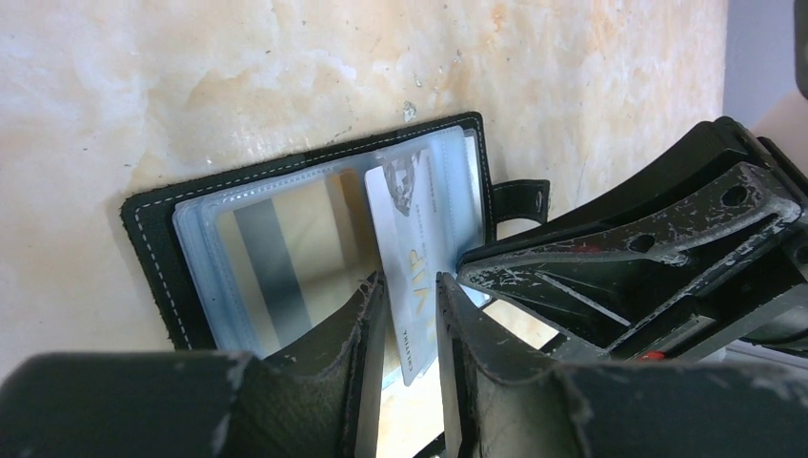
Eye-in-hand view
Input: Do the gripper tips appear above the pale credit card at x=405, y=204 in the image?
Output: No
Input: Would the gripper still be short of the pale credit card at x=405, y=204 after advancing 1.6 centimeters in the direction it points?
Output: Yes
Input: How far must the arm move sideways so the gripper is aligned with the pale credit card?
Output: Left by 0.2 centimeters
